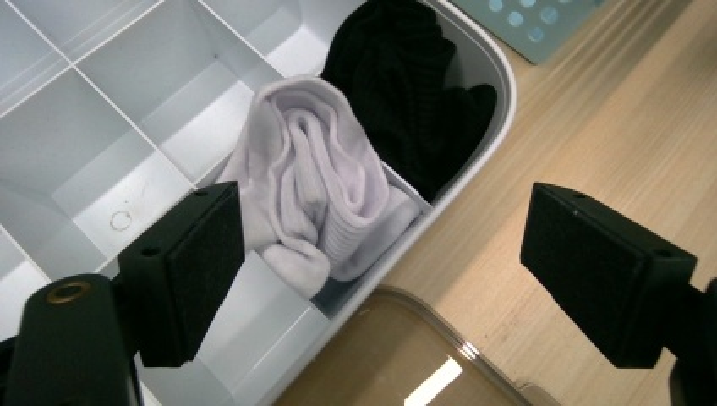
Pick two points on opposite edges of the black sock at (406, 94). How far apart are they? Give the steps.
True size ~ 4.7 cm
Opposite edges: (364, 128), (453, 58)
Apparent size = sqrt((453 - 364)**2 + (128 - 58)**2) = 113 px
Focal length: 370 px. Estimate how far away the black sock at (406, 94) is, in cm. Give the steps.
Distance = focal length * true size / apparent size = 370 * 4.7 / 113 = 15.4 cm
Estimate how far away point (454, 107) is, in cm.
15.8
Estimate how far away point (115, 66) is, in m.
0.174
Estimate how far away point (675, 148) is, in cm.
22.6
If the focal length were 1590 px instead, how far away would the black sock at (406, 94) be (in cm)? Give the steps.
Distance = focal length * true size / apparent size = 1590 * 4.7 / 113 = 66.1 cm
